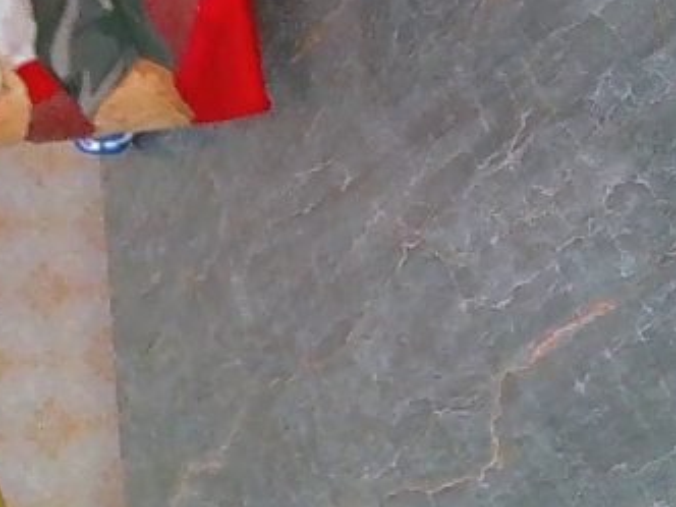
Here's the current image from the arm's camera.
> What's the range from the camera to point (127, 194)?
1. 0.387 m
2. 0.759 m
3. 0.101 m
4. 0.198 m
2
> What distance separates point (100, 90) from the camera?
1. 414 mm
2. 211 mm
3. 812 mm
1
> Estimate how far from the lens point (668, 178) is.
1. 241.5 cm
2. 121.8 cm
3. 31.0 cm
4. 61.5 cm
3
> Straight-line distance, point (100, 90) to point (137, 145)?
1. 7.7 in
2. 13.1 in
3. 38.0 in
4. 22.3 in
2
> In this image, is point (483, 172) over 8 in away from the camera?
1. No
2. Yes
2
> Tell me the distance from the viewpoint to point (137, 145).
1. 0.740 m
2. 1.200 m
1
